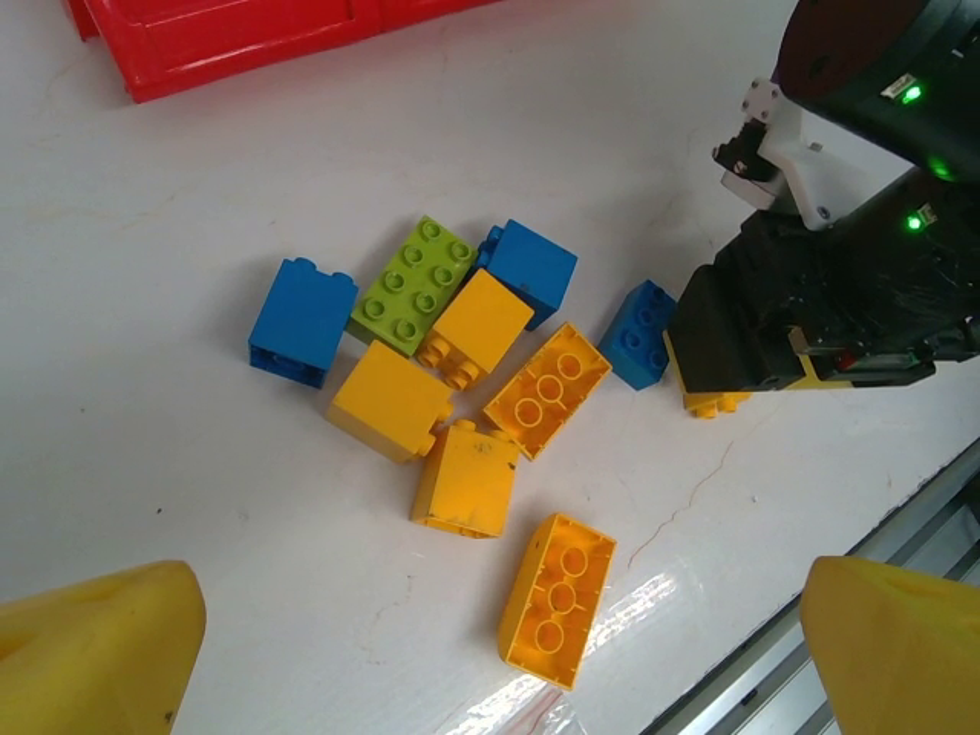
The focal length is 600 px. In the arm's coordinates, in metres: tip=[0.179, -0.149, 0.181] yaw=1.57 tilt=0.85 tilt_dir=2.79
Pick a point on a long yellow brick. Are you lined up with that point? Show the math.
Long yellow brick: pixel (559, 597)
Going straight down, the gripper lands at: (351, 582)
Gap right in the picture ~ 0.084 m
Gap up in the picture ~ -0.007 m
Picture right, in the arm's axes = (cos(yaw), sin(yaw)) = (cos(1.57), sin(1.57)) = (0.001, 1.000)
Picture up, in the arm's axes = (-sin(yaw), cos(yaw)) = (-1.000, 0.001)
Move = gap right * picture right + gap up * picture up = 0.084 * (0.001, 1.000) + (-0.007) * (-1.000, 0.001) = (0.007, 0.084) m
Goal = tip + move = (0.179, -0.149) + (0.007, 0.084) = (0.186, -0.065) m
Length of the move = sqrt(0.007**2 + 0.084**2) = 0.084 m
Lined up (within 0.02 m)? 0.084 >= 0.02, so no
